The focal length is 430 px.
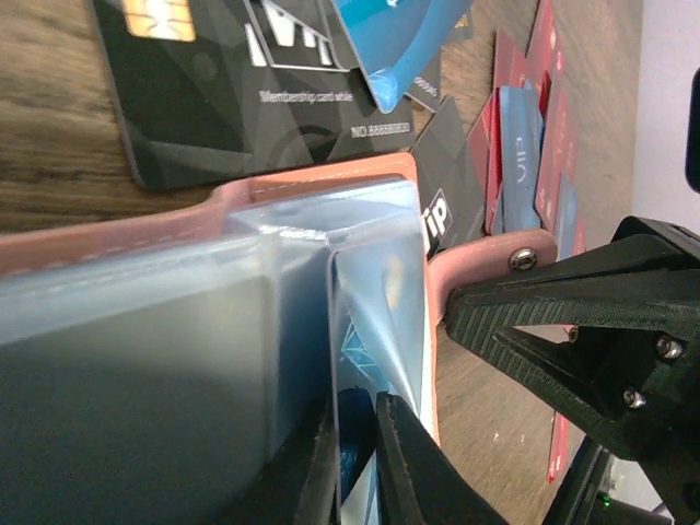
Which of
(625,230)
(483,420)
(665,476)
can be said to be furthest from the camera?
(483,420)

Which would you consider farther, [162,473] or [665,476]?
[665,476]

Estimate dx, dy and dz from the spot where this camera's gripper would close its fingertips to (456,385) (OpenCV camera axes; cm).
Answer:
(3.9, 1.2, 7.1)

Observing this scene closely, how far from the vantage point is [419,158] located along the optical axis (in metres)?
0.133

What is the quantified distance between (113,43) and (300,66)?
0.039 meters

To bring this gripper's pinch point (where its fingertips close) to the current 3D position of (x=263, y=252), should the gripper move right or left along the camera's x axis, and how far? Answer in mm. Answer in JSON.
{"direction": "left", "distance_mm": 17}

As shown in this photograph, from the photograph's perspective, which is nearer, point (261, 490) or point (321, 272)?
point (261, 490)

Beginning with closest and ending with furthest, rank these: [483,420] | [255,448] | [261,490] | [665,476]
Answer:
[261,490] < [255,448] < [665,476] < [483,420]

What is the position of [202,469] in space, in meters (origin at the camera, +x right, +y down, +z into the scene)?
(-0.026, 0.034, 0.072)

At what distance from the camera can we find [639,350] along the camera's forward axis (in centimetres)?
13.4

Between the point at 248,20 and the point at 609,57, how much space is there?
1.380ft

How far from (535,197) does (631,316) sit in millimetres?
113

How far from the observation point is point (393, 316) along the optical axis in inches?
3.85

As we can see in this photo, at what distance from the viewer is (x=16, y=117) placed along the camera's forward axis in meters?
0.054

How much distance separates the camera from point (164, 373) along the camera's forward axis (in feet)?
0.217

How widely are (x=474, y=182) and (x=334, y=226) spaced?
9.9 centimetres

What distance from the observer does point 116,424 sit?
62 millimetres

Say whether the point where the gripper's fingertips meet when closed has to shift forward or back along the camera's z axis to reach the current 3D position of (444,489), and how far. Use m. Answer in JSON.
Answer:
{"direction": "back", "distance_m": 0.039}

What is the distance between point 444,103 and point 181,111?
0.323ft

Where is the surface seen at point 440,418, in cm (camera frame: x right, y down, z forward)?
(3.2, 5.6, 15.8)

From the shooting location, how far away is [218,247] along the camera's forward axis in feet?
0.234

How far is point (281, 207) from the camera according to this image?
80 mm

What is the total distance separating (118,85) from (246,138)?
0.024 metres

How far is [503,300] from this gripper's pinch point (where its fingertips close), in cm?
6.5

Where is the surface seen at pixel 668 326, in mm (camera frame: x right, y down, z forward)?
(89, 17, 120)

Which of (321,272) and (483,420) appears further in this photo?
(483,420)

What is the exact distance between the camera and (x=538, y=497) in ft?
0.930
